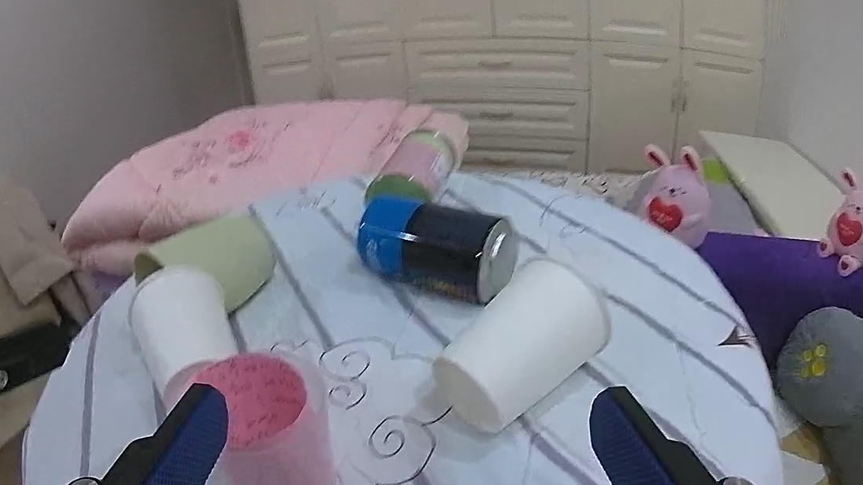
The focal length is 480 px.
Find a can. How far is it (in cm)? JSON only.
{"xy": [450, 251], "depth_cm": 33.2}
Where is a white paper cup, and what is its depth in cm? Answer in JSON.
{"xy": [545, 322], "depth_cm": 24.2}
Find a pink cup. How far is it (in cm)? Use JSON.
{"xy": [277, 462], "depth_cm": 18.2}
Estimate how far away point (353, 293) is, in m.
0.377
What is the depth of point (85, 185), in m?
2.191
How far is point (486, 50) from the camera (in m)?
1.843
